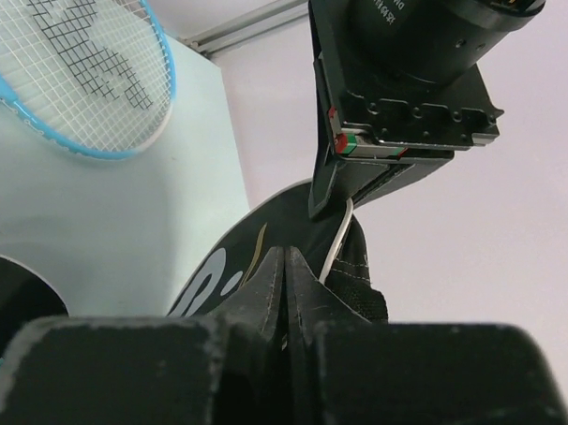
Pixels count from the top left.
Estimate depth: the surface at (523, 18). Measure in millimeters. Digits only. 117
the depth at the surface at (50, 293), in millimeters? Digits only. 184
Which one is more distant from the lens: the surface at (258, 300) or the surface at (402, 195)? surface at (402, 195)
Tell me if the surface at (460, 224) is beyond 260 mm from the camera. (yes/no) Yes.
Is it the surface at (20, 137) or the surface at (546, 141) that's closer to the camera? surface at (20, 137)
